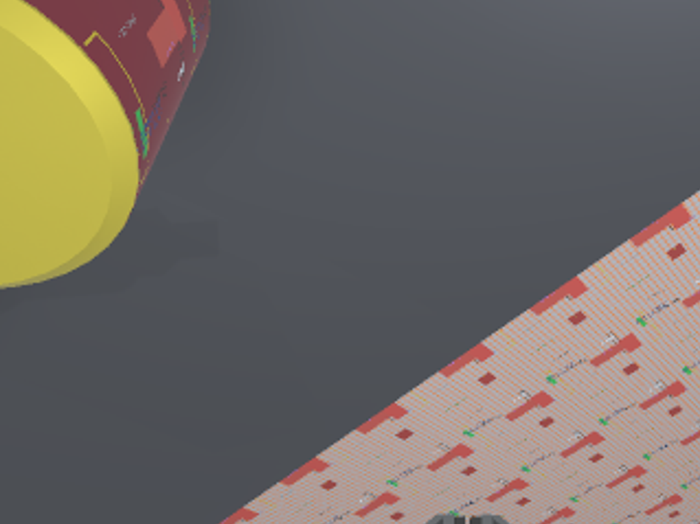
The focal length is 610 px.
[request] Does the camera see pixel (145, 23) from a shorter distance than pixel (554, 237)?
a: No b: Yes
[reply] b: Yes
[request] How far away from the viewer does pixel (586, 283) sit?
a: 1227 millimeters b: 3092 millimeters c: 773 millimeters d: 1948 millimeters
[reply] a: 1227 millimeters
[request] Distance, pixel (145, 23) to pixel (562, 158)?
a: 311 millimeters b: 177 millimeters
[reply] b: 177 millimeters
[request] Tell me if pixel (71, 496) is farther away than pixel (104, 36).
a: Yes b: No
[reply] a: Yes
